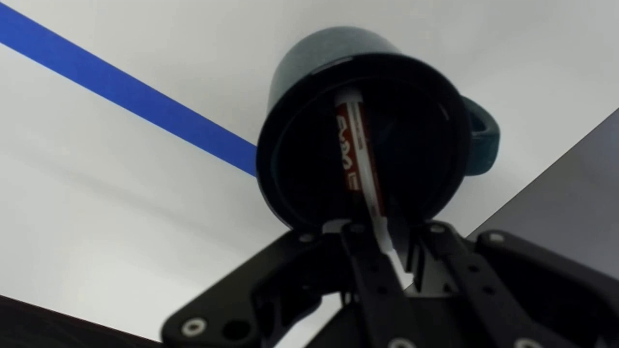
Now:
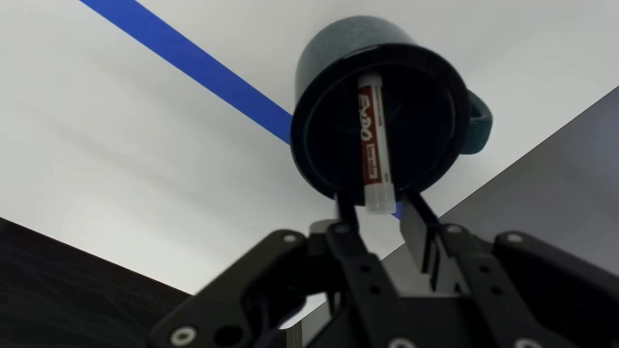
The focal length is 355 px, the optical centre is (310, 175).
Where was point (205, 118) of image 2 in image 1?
[174, 165]
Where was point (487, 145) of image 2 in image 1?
[497, 163]
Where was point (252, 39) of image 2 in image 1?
[214, 74]
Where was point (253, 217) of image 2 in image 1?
hidden
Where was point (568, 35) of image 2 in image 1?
[575, 30]
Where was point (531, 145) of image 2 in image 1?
[547, 156]
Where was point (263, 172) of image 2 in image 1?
[247, 216]
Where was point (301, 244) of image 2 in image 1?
on the gripper
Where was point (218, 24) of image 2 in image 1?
[173, 62]
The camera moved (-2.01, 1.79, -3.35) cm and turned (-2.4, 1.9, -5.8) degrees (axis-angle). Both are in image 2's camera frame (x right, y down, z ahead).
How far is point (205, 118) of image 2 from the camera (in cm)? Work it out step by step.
In image 1: (174, 165)
Lens distortion: small
Corrected for the turn = (174, 165) rotated by (2.4, -1.9, 5.8) degrees = (162, 135)
Shift in x = 162 - 205 = -43 px
Pixels from centre = 162 - 310 = -148 px
Depth = (focal length * move right - pixels from centre * move ahead) / shift = (355 * (-2.01) - (-148) * (-3.35)) / (-43) = (-713.55 - 495.8) / (-43) = -1209.35 / (-43) = 28.1 cm
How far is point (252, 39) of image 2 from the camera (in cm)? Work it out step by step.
In image 1: (214, 74)
Lens distortion: small
Corrected for the turn = (214, 74) rotated by (2.4, -1.9, 5.8) degrees = (212, 47)
Shift in x = 212 - 252 = -40 px
Pixels from centre = 212 - 310 = -98 px
Depth = (focal length * move right - pixels from centre * move ahead) / shift = (355 * (-2.01) - (-98) * (-3.35)) / (-40) = (-713.55 - 328.3) / (-40) = -1041.85 / (-40) = 26.0 cm
